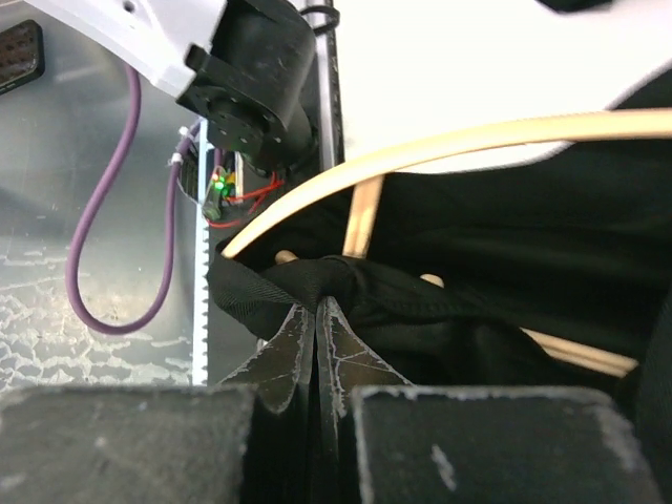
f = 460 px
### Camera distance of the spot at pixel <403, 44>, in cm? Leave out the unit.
40.5

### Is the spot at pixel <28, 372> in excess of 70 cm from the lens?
No

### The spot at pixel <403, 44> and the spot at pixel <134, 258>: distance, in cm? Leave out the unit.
30.9

